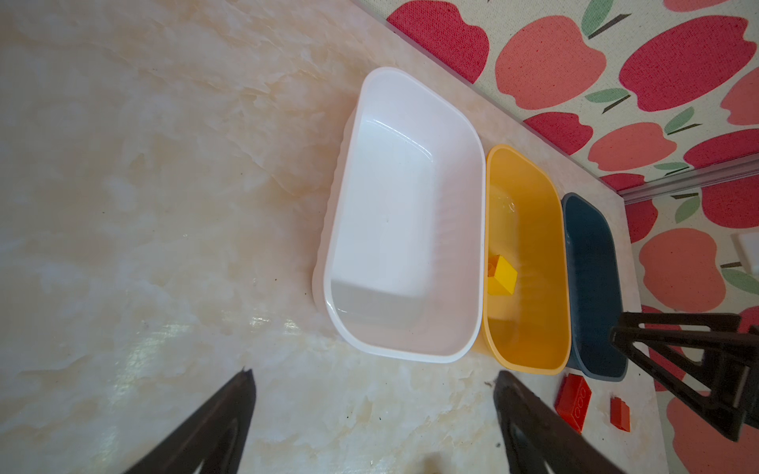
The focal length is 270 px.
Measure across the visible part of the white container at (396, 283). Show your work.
Physical size ~ 24.6 cm
Edges: (385, 355), (437, 95)
Size in the image = sqrt((437 - 385)**2 + (355 - 95)**2) = 265 px
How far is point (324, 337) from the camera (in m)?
0.239
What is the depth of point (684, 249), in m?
0.640
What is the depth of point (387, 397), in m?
0.260
